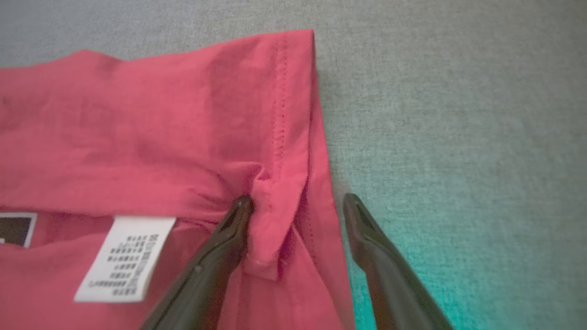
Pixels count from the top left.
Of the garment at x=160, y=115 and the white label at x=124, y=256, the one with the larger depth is the garment.
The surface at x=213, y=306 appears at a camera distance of 3 in.
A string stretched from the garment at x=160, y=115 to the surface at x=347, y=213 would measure 4 in.
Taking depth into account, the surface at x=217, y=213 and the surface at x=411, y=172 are 3 in apart.
